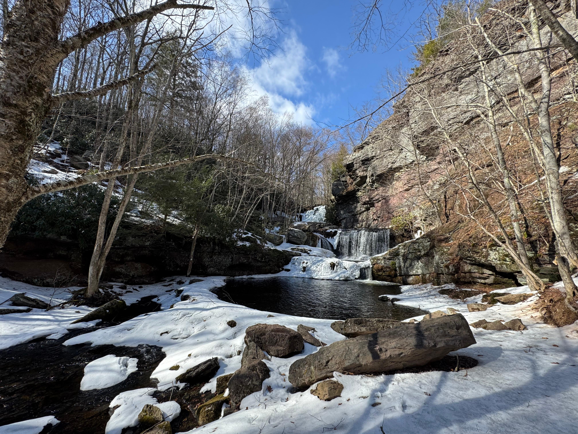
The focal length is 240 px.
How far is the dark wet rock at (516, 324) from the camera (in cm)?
380.3
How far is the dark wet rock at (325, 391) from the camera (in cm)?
252.5
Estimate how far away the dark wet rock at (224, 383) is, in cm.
340.8
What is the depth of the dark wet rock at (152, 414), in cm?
288.9
